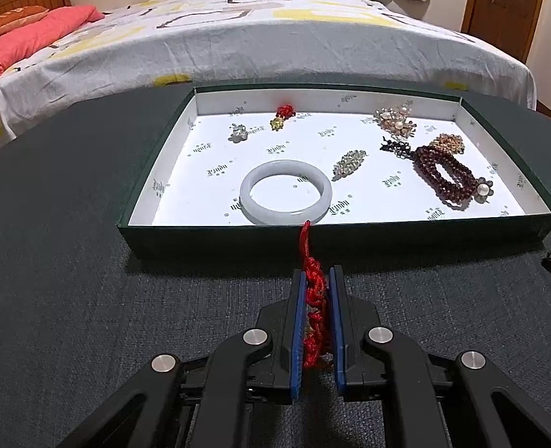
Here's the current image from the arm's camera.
real distance the point at <539, 301> to the point at <437, 167> (m): 0.16
depth separation the point at <153, 129> to the point at <241, 16> (m): 0.19
the point at <437, 167>/the point at <472, 230> closer to camera: point at <472, 230>
the point at <492, 299> depth from viewpoint (m): 0.15
farthest of the point at <519, 106> and the point at <539, 301>: point at <519, 106>
Euclidean distance the point at <241, 16> to the point at <492, 299> (m): 0.64
